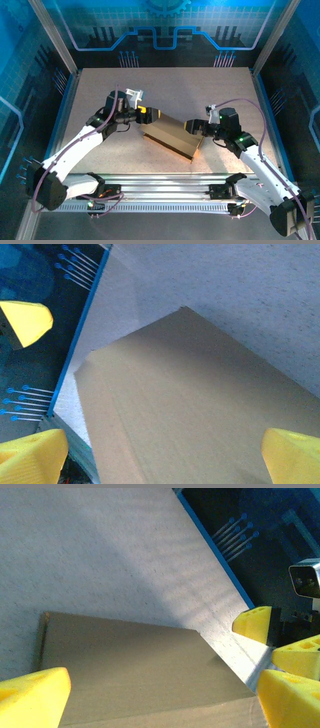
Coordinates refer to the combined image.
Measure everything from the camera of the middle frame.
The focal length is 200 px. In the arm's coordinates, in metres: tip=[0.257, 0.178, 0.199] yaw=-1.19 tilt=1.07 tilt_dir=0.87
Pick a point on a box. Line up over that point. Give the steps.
Box: at (190, 404)
Spot straight below the gripper: (241, 444)
Offset right in the image ≈ -0.038 m
Offset up in the image ≈ 0.037 m
Image right, in the arm's axes = (cos(yaw), sin(yaw)) = (cos(-1.19), sin(-1.19)) = (0.372, -0.928)
Image up, in the arm's axes = (-sin(yaw), cos(yaw)) = (0.928, 0.372)
Move = offset right × image right + offset up × image up = -0.038 × (0.372, -0.928) + 0.037 × (0.928, 0.372) = (0.020, 0.049) m
Goal = tip + move = (0.257, 0.178) + (0.020, 0.049) = (0.277, 0.227) m
Length of the move = √(0.020² + 0.049²) = 0.053 m
Lined up before the move (within 0.02 m)? 0.053 ≥ 0.02, so no
